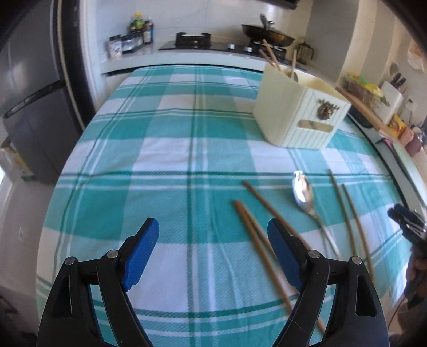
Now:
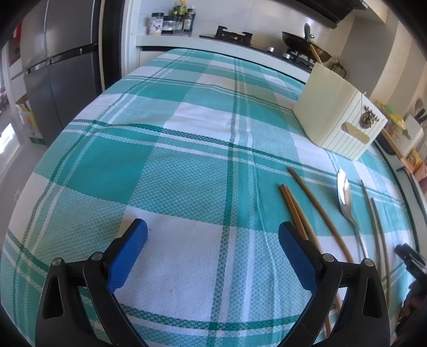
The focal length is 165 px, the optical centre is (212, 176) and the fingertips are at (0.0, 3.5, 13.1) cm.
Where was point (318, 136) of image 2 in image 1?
[276, 137]
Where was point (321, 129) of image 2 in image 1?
[278, 130]
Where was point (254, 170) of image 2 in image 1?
[210, 193]
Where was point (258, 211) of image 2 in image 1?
[214, 228]
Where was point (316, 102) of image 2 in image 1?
[269, 105]
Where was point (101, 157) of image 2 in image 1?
[92, 207]
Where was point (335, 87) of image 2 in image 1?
[284, 90]
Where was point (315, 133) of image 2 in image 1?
[273, 135]
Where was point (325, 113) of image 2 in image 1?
[278, 116]
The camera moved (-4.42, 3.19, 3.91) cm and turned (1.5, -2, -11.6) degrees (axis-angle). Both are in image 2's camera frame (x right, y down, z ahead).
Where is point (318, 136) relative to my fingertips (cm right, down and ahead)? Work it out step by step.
Same point in image 1: (276, 137)
Lens distortion: too large to triangulate
Estimated depth: about 22.9 cm
Right of the camera: about 17.7 cm
Down from the camera: about -6.8 cm
From the fingertips = (right, down, depth) - fingertips = (17.7, -6.8, 22.9) - (0.0, 3.5, 13.1) = (17.7, -10.3, 9.8) cm
Between the fingers? no
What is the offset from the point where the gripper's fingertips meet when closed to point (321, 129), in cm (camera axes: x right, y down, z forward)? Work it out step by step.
Same point in image 1: (278, 130)
Lens distortion: too large to triangulate
Estimated depth: about 21.9 cm
Right of the camera: about 17.9 cm
Down from the camera: about -7.8 cm
From the fingertips = (right, down, depth) - fingertips = (17.9, -7.8, 21.9) - (0.0, 3.5, 13.1) = (17.9, -11.3, 8.8) cm
Between the fingers? no
